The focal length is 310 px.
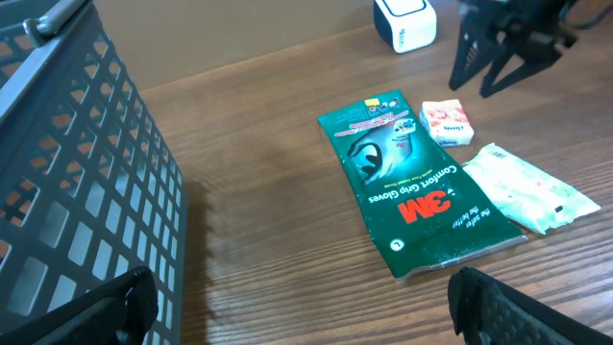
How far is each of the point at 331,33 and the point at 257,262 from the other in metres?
0.544

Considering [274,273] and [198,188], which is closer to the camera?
[274,273]

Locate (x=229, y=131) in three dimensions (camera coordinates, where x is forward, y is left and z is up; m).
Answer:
(0.539, 0.134, 0.072)

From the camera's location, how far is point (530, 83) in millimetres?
484

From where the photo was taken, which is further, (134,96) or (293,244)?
(293,244)

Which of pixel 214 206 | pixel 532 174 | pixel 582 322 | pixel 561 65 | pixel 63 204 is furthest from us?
pixel 561 65

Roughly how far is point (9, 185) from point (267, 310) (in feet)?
0.821

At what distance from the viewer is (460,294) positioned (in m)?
0.093

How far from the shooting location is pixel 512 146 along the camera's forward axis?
411mm

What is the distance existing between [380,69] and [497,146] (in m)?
0.269

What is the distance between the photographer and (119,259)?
231mm

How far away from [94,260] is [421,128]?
40.1 centimetres

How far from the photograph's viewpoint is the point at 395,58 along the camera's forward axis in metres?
0.593

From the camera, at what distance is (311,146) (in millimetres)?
479

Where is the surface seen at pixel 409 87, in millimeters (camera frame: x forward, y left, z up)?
(528, -175, 144)

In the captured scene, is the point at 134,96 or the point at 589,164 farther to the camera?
the point at 589,164

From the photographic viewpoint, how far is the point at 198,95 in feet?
2.074

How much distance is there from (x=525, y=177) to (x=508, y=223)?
6.2 centimetres

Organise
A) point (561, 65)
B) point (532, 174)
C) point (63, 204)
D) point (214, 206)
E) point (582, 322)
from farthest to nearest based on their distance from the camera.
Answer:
1. point (561, 65)
2. point (214, 206)
3. point (532, 174)
4. point (582, 322)
5. point (63, 204)

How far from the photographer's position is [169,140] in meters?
0.551

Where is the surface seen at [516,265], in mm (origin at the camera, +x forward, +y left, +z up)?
(315, -215, -95)

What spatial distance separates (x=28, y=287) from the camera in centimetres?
15.1

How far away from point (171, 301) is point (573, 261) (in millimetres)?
401
